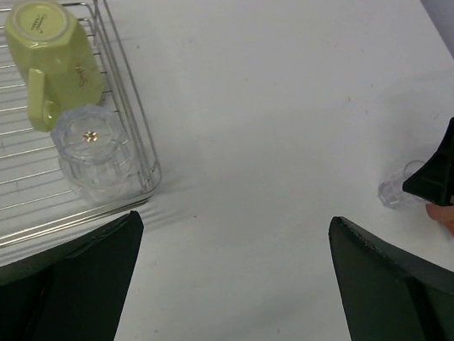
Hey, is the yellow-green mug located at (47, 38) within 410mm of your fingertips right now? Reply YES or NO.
YES

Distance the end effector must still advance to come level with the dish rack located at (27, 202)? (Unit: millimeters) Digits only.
145

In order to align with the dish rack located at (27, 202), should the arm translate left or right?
left

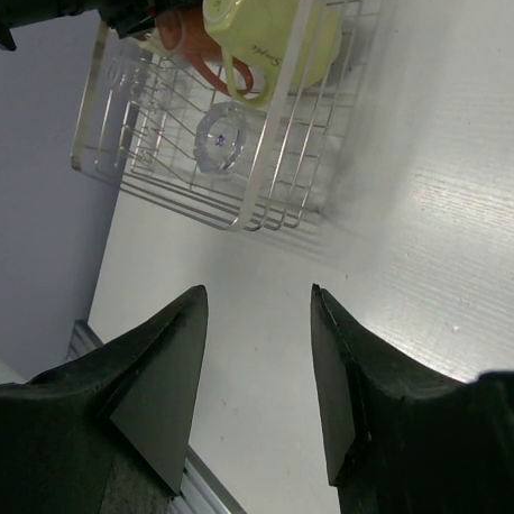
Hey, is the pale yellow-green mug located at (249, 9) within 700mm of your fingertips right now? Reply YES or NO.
YES

